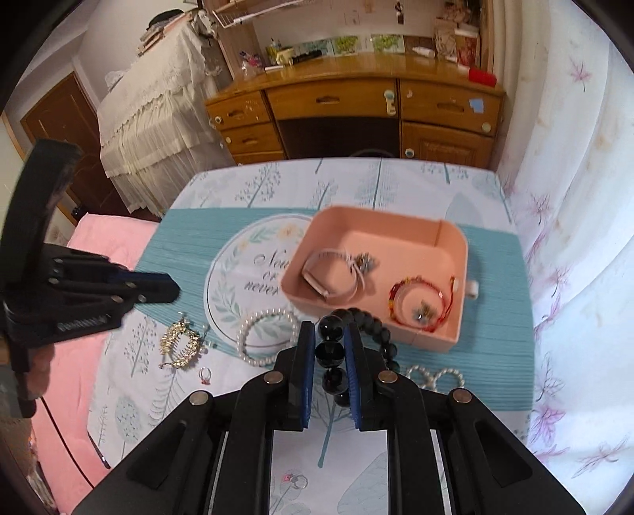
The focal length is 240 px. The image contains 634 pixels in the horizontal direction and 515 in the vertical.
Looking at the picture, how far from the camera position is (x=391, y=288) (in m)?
0.267

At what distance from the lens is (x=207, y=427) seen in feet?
0.181

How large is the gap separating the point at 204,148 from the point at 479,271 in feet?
4.190

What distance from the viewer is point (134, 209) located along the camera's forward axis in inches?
71.14

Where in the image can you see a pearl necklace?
(433, 379)

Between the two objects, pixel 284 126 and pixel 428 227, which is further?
pixel 284 126

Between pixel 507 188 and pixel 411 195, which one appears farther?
pixel 507 188

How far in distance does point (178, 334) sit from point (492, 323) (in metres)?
0.400

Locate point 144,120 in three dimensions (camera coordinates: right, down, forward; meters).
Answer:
(-1.056, -0.872, 0.890)

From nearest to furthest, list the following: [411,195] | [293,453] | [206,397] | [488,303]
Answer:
1. [206,397]
2. [293,453]
3. [488,303]
4. [411,195]

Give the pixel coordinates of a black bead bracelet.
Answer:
(332, 349)

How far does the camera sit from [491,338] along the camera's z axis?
213mm

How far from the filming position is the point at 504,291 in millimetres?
235

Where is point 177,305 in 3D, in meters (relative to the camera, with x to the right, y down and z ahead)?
(-0.228, 0.050, 0.317)

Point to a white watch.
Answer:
[329,277]

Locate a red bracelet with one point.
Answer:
(420, 305)

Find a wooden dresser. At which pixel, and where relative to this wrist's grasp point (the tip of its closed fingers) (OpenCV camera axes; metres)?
(357, 107), offset (0.100, -0.604, 0.569)

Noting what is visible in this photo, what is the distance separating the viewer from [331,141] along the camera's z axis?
0.946m

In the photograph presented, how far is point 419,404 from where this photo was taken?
6.2 cm

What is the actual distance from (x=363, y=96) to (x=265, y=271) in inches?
27.68

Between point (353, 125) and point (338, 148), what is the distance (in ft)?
0.556

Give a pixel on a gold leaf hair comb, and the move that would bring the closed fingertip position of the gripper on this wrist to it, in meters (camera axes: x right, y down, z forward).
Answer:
[180, 343], offset (-0.204, 0.062, 0.153)

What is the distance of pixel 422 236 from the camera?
277 mm
